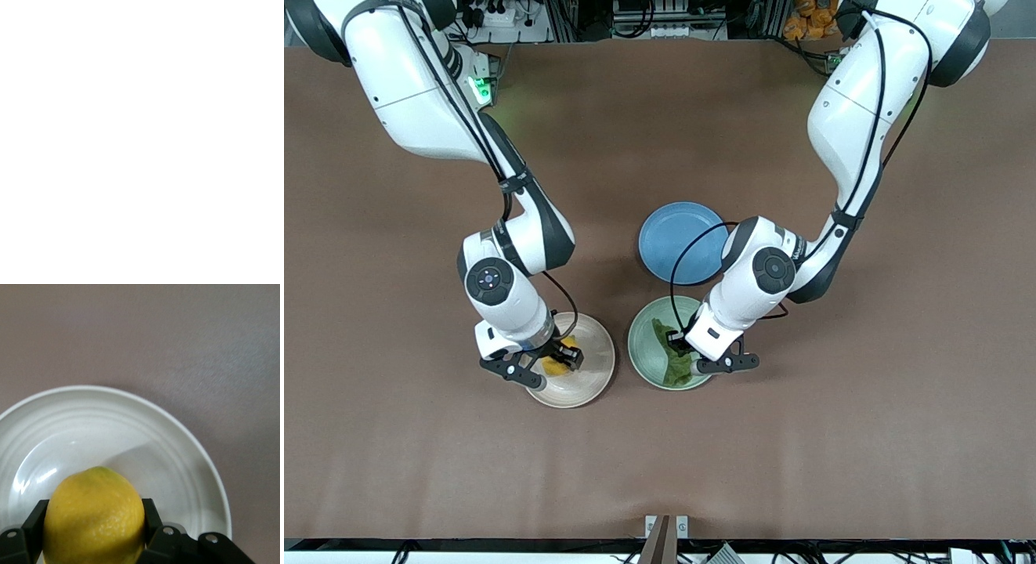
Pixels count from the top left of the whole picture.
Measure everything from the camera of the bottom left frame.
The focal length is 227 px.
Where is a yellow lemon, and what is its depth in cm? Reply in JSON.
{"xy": [94, 518], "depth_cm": 11.2}
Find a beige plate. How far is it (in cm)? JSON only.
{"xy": [87, 424], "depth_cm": 17.3}
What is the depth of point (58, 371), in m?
0.185
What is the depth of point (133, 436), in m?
0.169
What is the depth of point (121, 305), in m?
0.178
